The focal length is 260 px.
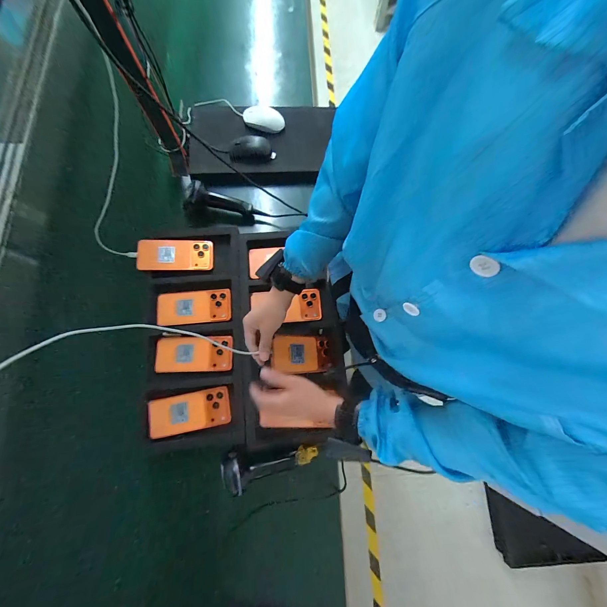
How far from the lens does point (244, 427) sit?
0.543 metres

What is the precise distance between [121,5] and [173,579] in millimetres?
1012

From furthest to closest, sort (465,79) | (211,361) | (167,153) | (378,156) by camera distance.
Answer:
(167,153) > (211,361) > (378,156) > (465,79)

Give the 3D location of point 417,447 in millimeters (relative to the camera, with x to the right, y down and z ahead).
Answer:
(149, 189, 347)

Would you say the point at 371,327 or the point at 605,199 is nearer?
the point at 605,199

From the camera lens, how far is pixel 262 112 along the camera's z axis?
685 millimetres

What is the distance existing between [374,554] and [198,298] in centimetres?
126.2

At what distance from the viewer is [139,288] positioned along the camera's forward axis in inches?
23.21

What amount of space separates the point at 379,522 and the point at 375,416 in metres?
1.103

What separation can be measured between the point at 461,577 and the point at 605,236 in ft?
5.553

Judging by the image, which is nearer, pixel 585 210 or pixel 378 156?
pixel 585 210

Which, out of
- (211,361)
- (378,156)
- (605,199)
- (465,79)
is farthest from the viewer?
(211,361)

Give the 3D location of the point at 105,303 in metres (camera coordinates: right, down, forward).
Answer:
(-0.424, 0.001, 0.565)

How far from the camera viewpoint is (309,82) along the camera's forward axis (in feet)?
3.145

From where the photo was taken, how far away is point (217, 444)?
1.736ft

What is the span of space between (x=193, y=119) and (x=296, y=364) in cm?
69.0

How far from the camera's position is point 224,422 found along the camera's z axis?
54.4cm

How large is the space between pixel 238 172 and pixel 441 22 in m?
0.588

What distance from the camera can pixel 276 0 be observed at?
827 mm

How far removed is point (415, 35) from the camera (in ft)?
0.593

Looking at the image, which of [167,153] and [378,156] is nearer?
[378,156]

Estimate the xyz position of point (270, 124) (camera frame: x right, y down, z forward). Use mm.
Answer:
(-88, -470, 693)

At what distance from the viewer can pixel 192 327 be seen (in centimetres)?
58.6
